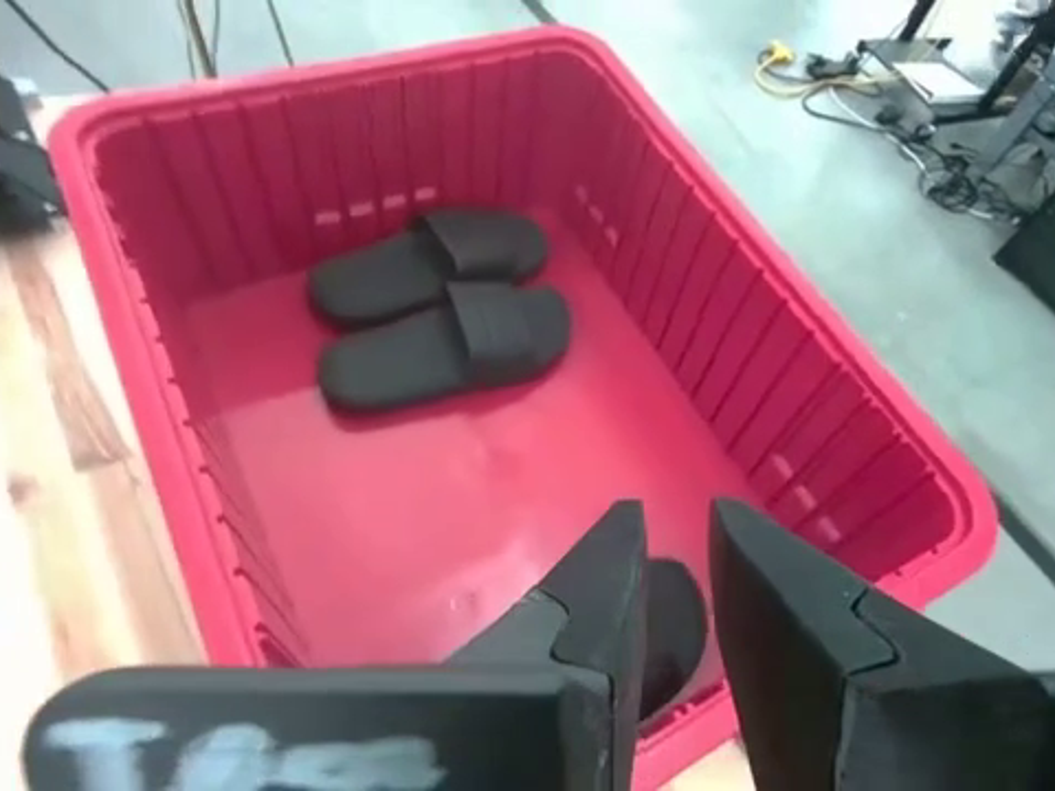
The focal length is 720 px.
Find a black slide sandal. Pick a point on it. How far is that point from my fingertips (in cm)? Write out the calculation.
Where the fingertips would meet: at (681, 520), depth ≈ 10.9 cm
Black slide sandal: at (381, 282), depth ≈ 67.6 cm
Ahead = object depth - fingertip depth = 67.6 - 10.9 = 56.7 cm
Right of the fingertips ≈ -23.0 cm
Down from the fingertips ≈ -12.9 cm
Straight-line distance = √(ahead² + right² + down²) = √(56.7² + (-23.0)² + (-12.9)²) = 62.5 cm
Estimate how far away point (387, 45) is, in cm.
260.3
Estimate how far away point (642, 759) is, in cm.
34.3
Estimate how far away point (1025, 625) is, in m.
1.80
